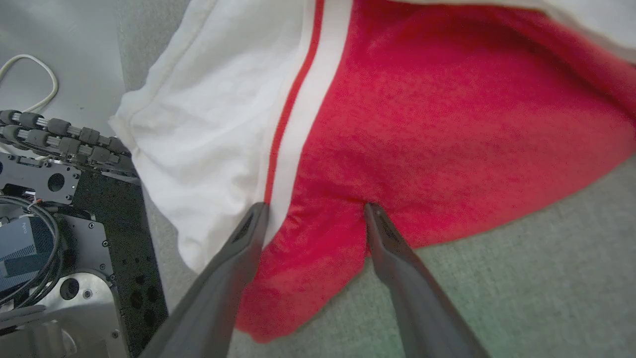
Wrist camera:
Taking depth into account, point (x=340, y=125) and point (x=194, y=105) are 9cm apart.
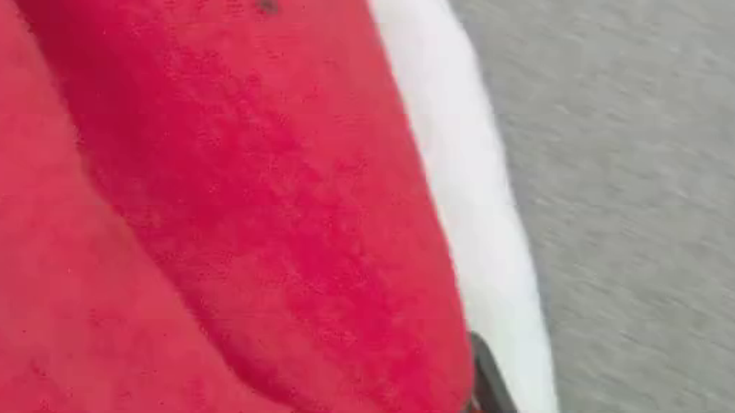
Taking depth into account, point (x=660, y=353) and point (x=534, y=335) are 3cm apart.
